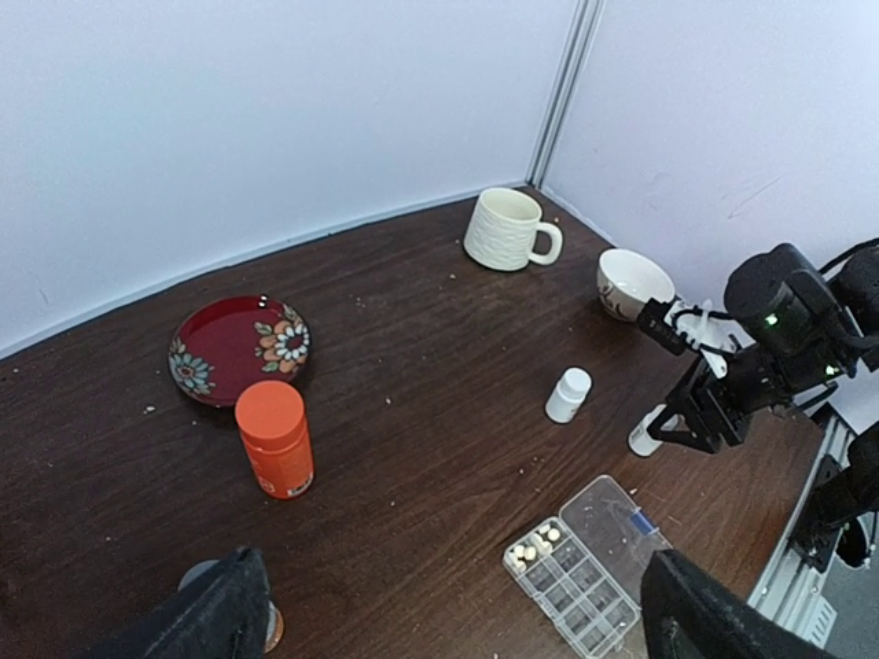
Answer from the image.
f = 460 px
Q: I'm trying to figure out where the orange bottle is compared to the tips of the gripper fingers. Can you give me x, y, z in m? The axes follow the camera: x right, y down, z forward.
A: (-0.133, -0.006, 0.222)
